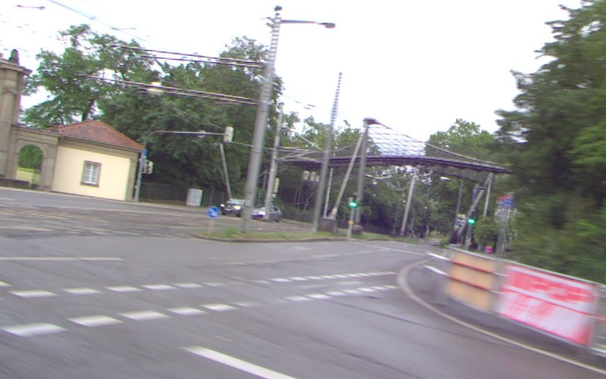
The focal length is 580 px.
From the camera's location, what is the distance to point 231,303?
907 centimetres

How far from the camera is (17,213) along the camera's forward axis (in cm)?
2079

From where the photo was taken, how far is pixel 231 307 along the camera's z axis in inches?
345

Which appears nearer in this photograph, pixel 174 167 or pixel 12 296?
pixel 12 296

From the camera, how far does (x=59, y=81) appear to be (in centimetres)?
6747

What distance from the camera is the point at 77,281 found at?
937cm

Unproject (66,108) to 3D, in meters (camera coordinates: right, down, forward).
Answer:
(-22.79, -7.52, 62.25)

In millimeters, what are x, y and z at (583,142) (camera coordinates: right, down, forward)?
(8833, -1459, 17328)

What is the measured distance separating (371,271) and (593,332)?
1036 cm

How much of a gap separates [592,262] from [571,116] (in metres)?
5.16

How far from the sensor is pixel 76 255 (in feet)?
41.2

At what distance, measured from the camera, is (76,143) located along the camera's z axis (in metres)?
46.7

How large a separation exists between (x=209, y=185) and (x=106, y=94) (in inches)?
521

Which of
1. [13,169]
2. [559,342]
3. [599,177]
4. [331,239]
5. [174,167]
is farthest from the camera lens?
[174,167]

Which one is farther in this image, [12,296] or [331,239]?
[331,239]

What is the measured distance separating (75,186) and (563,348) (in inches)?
1728

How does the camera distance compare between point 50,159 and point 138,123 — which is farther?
point 138,123

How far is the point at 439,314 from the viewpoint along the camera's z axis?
10489 millimetres

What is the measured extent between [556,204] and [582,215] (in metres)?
2.60

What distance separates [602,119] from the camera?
61.7 ft

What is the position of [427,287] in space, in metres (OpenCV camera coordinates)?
(3.13, 2.35, 14.21)

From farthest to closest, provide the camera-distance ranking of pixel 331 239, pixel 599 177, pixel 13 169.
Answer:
1. pixel 13 169
2. pixel 331 239
3. pixel 599 177

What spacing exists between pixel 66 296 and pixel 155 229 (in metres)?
14.7
